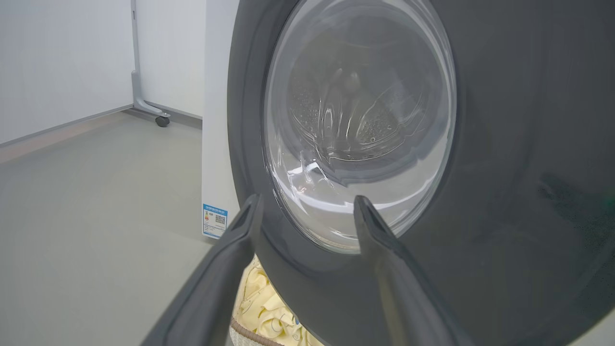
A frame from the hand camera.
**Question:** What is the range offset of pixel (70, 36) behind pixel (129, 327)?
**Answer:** 32.2 centimetres

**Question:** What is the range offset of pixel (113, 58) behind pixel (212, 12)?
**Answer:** 58.5 centimetres

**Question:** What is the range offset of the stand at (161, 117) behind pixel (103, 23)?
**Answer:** 25.8 centimetres

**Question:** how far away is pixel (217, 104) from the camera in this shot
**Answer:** 44.7 centimetres

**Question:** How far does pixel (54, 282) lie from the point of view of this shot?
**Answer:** 47.2 centimetres

